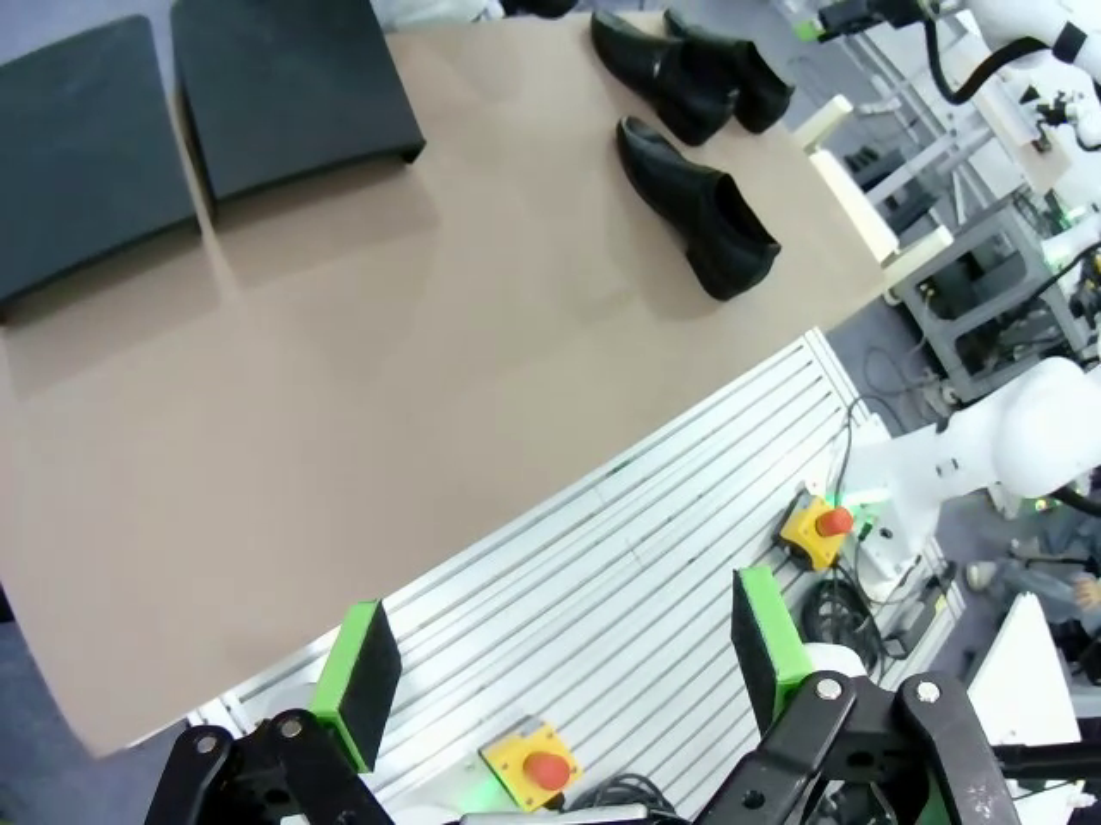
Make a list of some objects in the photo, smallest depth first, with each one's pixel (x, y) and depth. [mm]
black box: [92, 165]; 405 mm
black box: [274, 91]; 492 mm
black leather shoe: [730, 251]; 673 mm
black leather shoe: [683, 81]; 752 mm
black leather shoe: [762, 97]; 827 mm

